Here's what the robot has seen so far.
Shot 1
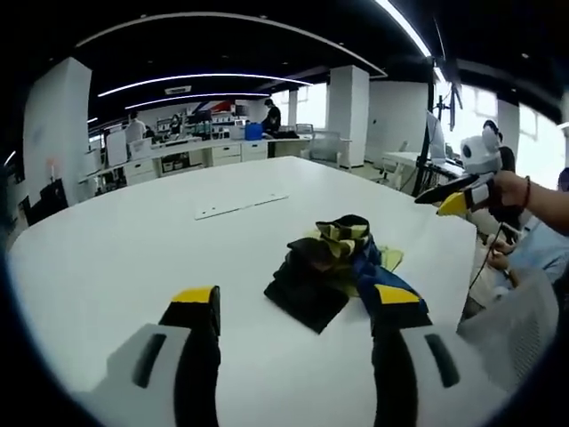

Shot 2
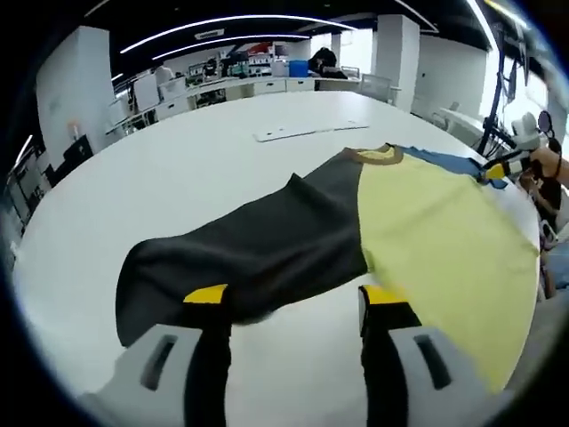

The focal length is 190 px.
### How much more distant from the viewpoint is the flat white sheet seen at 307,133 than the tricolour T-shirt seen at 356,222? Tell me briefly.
195 mm behind.

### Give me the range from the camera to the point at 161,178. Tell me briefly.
Estimated at 269 mm.

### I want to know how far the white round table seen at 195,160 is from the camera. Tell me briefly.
Somewhere near 308 mm.

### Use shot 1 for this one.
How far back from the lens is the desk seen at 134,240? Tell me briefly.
I'd estimate 335 mm.

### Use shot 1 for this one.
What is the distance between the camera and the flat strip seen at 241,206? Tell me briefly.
Somewhere near 521 mm.

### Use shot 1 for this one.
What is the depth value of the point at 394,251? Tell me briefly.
That's 347 mm.

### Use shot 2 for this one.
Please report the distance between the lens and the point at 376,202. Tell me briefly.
Depth: 209 mm.

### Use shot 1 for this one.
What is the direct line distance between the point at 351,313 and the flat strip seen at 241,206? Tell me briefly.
The distance is about 404 mm.

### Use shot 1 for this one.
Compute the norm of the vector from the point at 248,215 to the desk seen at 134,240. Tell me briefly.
It's about 322 mm.

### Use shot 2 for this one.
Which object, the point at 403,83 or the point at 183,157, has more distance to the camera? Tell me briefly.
The point at 403,83 is farther.

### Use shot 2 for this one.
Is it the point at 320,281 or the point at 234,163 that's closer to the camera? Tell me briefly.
The point at 320,281 is in front.

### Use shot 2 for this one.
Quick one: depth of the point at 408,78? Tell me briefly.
It's about 2807 mm away.

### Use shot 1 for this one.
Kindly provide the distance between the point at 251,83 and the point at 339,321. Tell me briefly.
It's about 7177 mm.

